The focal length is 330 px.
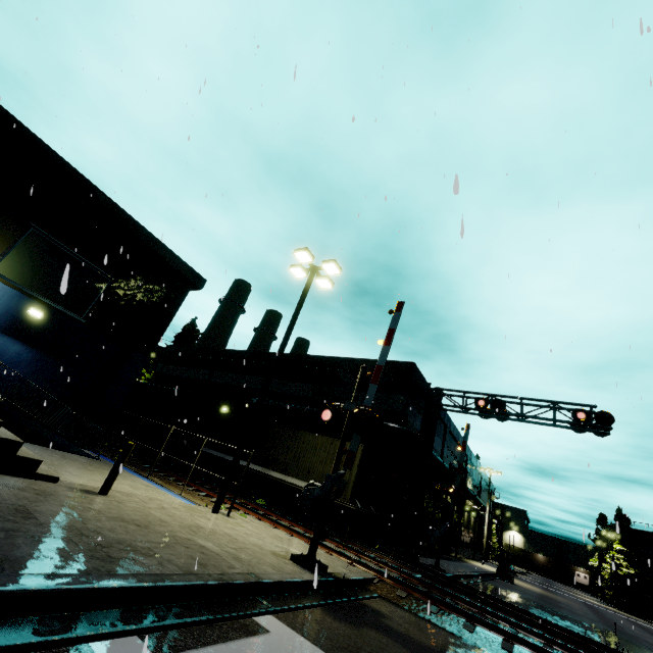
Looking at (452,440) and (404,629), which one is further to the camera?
(452,440)

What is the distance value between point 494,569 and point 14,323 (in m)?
45.5

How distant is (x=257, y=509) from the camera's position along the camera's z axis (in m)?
14.8

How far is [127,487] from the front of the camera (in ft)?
32.7

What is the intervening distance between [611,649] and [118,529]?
15657 mm

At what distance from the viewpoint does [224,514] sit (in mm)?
10562

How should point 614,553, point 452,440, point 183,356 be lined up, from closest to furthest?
point 452,440
point 183,356
point 614,553

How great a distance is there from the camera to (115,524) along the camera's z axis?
18.9 feet

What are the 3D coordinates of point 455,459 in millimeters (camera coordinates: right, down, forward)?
(13317, 13738, 33688)

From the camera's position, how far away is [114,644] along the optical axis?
3.17m

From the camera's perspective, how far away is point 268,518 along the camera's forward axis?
1180cm

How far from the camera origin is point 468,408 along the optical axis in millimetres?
17578

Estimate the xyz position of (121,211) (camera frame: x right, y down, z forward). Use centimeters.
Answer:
(-1027, -576, 1639)

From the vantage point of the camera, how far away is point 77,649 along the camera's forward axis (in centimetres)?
293

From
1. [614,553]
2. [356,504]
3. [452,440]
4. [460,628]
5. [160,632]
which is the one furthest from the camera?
[614,553]

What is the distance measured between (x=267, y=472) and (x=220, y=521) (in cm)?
875

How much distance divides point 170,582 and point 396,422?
1778 centimetres

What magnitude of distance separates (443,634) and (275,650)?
521cm

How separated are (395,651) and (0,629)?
5433 mm

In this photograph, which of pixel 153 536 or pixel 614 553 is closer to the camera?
pixel 153 536

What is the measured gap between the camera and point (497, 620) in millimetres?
9094

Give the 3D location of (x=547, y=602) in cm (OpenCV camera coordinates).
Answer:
(1541, 1926, 2278)

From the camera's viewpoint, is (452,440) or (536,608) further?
(452,440)
